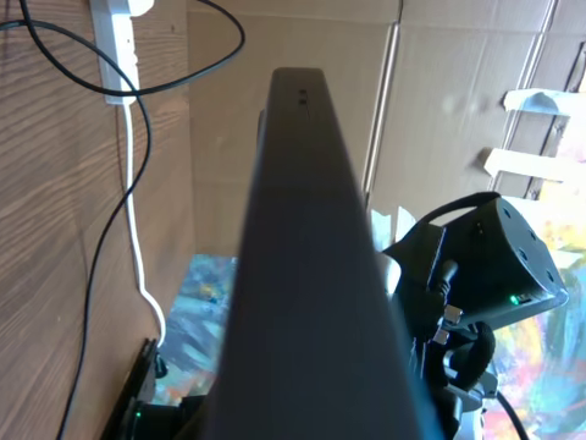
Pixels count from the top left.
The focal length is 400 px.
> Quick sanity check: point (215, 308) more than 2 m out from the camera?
No.
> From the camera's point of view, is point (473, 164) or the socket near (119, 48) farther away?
Point (473, 164).
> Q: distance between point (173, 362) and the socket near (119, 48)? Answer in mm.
Approximately 1056 mm.
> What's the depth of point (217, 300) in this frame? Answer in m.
Approximately 1.14 m.
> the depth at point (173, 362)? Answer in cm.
Approximately 125 cm.
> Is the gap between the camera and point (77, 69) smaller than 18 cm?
No.
